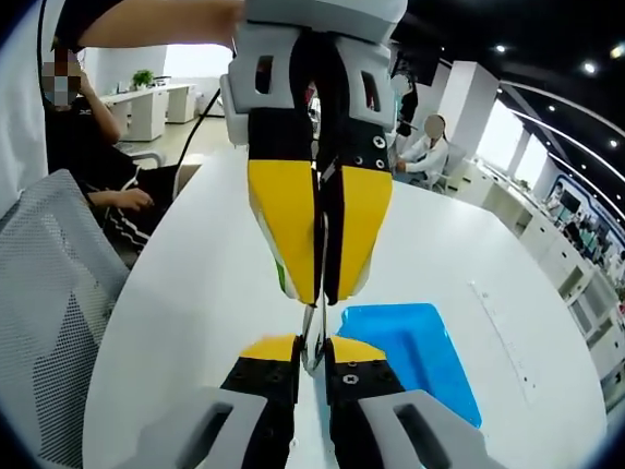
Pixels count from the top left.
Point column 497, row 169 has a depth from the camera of 371.9 cm.
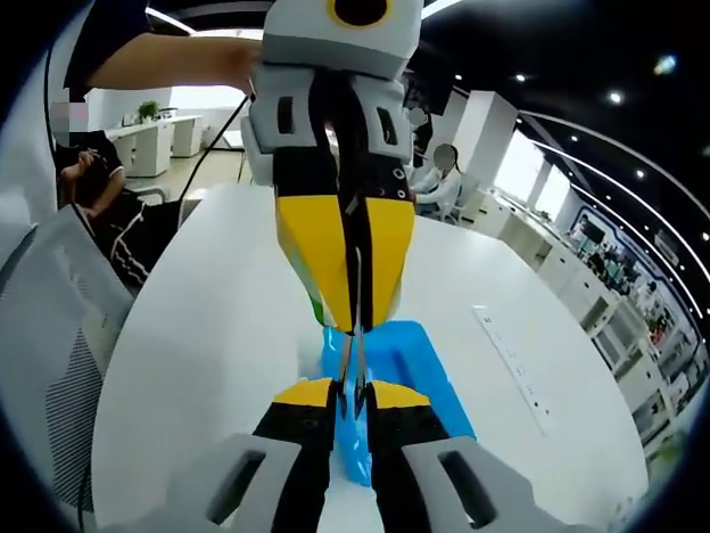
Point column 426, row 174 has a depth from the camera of 225.2 cm.
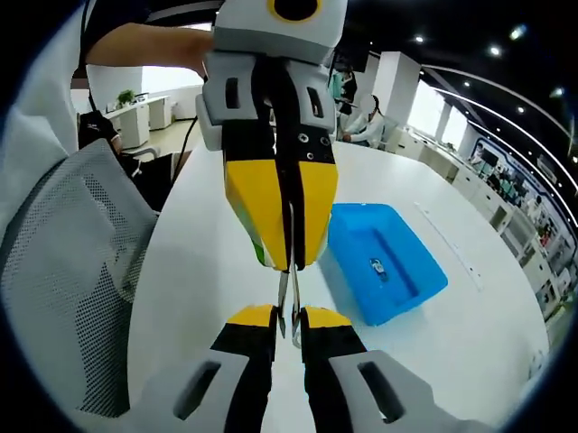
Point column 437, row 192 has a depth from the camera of 57.8 cm.
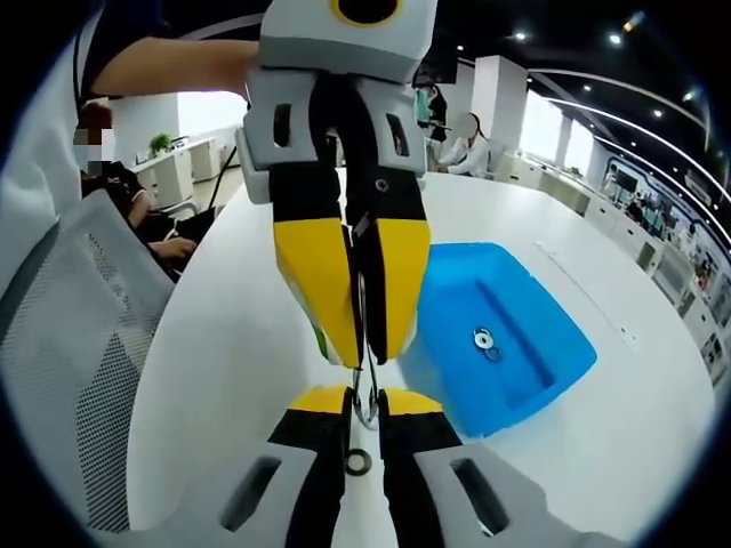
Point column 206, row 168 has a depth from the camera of 298.4 cm.
